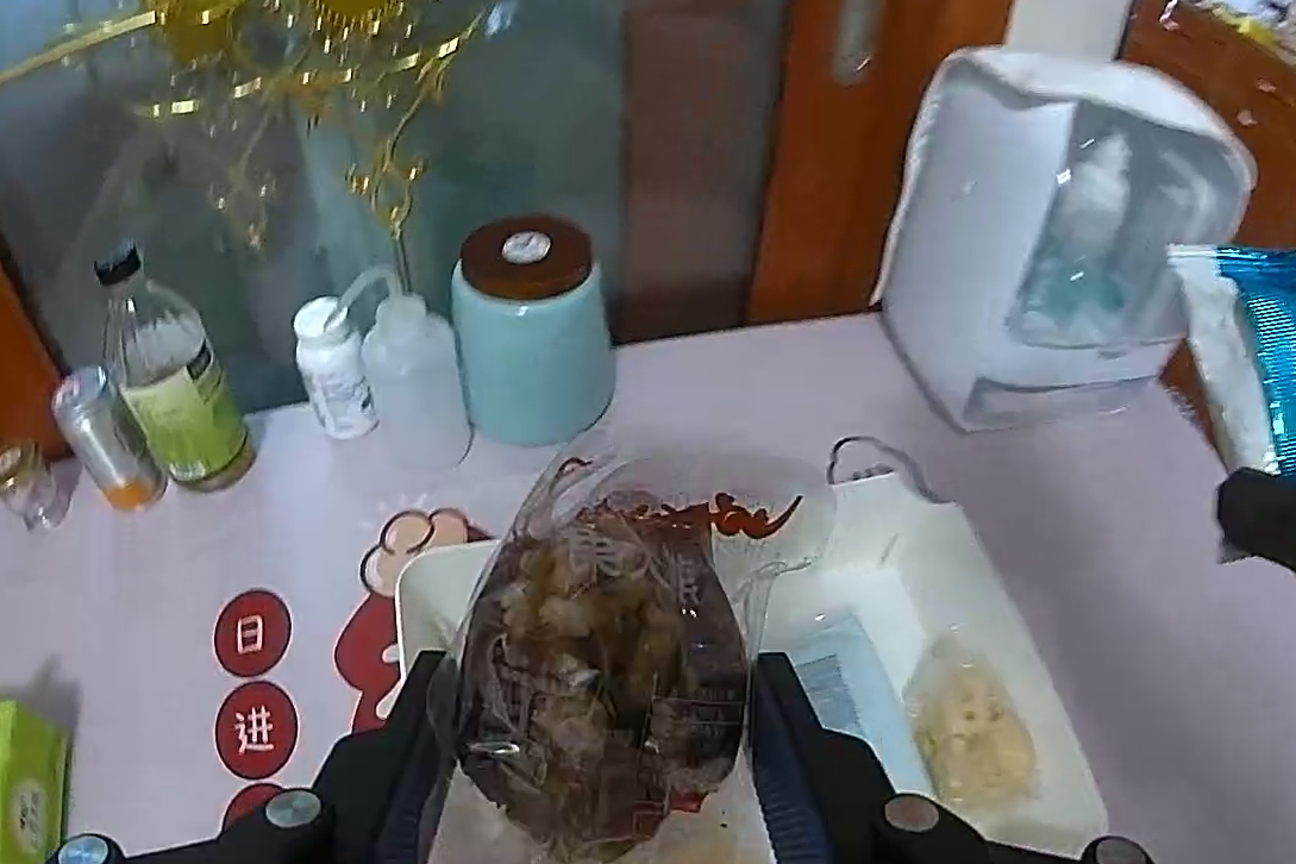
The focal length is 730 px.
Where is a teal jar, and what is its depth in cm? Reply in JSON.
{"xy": [526, 285], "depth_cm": 43.3}
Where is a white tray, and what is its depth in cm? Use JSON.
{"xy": [903, 564], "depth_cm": 43.8}
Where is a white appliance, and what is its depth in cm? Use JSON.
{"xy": [1028, 290], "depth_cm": 42.7}
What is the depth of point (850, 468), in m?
0.512
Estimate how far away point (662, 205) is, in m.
0.554
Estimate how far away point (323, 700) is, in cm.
39.9
